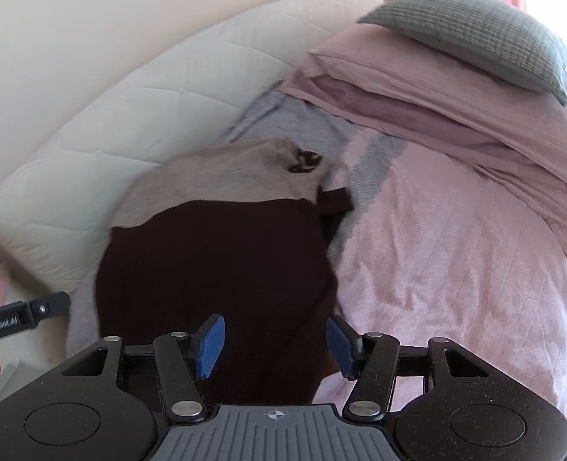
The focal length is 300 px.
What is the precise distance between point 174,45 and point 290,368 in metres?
0.694

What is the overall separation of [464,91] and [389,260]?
0.360 metres

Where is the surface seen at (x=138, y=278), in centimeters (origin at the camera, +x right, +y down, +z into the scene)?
(-20.2, 6.5, 38.8)

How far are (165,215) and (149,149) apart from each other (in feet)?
0.647

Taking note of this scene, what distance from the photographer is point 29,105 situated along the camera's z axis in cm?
43.8

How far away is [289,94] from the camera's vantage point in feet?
2.166

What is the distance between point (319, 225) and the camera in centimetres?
44.4

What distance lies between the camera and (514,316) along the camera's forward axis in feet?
1.120

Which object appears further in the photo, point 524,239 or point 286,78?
point 286,78

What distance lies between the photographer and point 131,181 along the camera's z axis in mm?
537

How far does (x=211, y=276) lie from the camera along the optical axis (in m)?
0.372

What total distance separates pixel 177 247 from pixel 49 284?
41.6cm

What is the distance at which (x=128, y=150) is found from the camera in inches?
20.28

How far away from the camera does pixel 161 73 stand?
52.8 centimetres

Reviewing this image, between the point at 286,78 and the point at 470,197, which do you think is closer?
the point at 470,197

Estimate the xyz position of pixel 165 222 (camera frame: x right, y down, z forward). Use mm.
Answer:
(-168, -13, 415)

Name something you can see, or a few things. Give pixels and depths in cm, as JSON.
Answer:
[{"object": "bed", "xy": [458, 276], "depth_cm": 39.4}]
